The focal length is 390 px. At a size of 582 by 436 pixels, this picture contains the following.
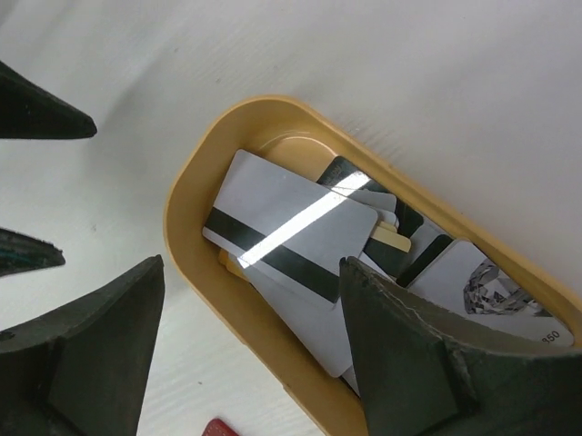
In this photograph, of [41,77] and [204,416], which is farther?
[41,77]

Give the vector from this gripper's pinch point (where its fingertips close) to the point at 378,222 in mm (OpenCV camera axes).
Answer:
(56, -15, 39)

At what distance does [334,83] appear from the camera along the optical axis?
0.21 meters

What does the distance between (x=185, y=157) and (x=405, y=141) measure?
0.436 ft

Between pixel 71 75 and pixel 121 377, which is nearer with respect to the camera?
pixel 121 377

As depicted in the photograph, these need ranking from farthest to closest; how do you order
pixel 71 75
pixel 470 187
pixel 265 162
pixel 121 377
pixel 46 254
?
pixel 71 75, pixel 265 162, pixel 470 187, pixel 46 254, pixel 121 377

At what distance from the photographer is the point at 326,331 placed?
19.1 cm

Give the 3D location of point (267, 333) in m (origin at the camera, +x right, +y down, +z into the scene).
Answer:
(-0.012, 0.057, 0.191)

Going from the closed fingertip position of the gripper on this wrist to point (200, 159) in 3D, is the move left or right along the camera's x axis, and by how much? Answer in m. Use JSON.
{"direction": "left", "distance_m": 0.031}

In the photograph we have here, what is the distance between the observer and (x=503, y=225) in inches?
7.13

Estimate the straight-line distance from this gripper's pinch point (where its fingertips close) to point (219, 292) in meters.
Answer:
0.06

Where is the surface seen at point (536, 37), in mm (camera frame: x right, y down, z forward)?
(106, -79, 181)

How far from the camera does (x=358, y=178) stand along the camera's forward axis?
19.9 cm

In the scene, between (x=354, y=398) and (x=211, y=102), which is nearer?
(x=354, y=398)

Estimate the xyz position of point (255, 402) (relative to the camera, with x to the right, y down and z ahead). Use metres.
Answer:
(-0.020, 0.104, 0.219)

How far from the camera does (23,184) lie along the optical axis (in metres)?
0.31

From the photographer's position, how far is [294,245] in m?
0.20

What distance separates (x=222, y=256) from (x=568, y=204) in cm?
16.2

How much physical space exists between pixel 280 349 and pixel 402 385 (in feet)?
0.35

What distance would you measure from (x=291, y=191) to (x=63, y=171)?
7.86 inches

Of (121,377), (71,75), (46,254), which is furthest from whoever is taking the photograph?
(71,75)

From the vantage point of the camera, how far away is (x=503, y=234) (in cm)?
18.1

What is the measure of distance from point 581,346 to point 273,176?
5.72 inches

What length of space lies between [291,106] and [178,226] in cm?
8.5

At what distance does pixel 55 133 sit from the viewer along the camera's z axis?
8.65 inches

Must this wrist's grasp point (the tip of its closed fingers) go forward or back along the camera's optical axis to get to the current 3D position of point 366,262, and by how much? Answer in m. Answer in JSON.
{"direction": "forward", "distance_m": 0.037}

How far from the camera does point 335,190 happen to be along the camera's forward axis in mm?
203
